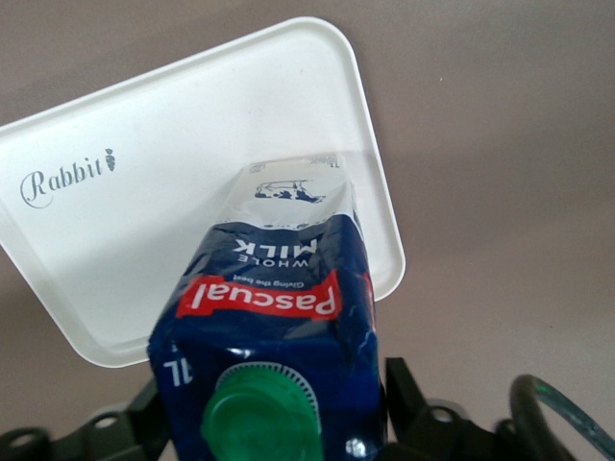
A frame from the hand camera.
Prompt: Give the depth of the milk near (279, 317) relative to the camera. In centimetres, please.
Response: 11.5 cm

Prompt: Say the depth of the surface at (284, 181). In centimetres, please.
Response: 22.0 cm

Prompt: Based on this photo, what's the distance between the milk near (279, 317) and the surface at (295, 263) (centimetres)?
Response: 3.3 cm

Prompt: Tell me how far into the scene the surface at (565, 262) sits, measured from the camera. In centimetres, please.
Response: 31.2 cm

Prompt: Depth reading at the surface at (474, 84) (centimetres)?
Response: 25.9 cm

Prompt: is the surface at (148, 168) more distant from the lens than the surface at (438, 307)
(yes/no)
Response: no

